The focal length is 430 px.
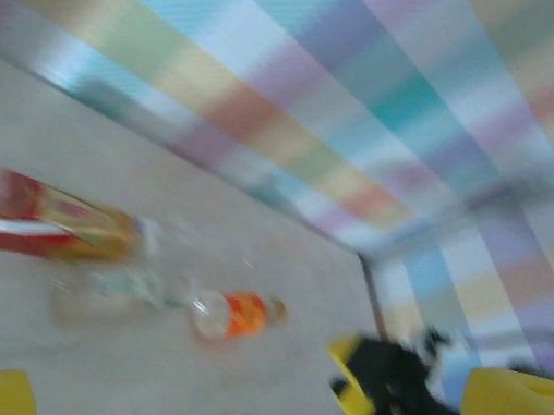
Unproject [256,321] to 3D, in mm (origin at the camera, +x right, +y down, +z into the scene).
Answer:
(-27, 150, 552)

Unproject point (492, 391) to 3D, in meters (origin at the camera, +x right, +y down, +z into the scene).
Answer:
(0.042, 0.036, 0.085)

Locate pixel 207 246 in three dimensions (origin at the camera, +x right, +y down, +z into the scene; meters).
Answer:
(-0.103, 0.059, 0.630)

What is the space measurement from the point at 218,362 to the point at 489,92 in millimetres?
555

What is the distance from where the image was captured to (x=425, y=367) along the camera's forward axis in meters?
0.426

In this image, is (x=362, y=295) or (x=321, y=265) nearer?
(x=321, y=265)

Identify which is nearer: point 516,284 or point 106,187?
point 106,187

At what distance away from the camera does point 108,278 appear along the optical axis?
1.324 ft

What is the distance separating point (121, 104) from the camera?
0.590 m

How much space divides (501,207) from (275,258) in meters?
0.491

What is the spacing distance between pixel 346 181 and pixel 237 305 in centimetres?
36.9

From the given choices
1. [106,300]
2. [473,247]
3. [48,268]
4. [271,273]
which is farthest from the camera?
[473,247]

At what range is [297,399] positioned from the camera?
0.626 meters

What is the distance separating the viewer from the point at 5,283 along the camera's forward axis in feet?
1.250

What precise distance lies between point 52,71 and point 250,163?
32.6cm

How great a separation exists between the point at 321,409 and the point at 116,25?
60.9 cm

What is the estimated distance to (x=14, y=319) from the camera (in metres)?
0.372

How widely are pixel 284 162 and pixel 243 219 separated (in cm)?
11.8

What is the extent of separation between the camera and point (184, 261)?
579 mm

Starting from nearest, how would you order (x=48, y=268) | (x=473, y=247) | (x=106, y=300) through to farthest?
(x=106, y=300) < (x=48, y=268) < (x=473, y=247)

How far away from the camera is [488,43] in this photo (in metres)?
0.599

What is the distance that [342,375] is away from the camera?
2.438 ft

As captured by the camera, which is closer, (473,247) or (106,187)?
(106,187)
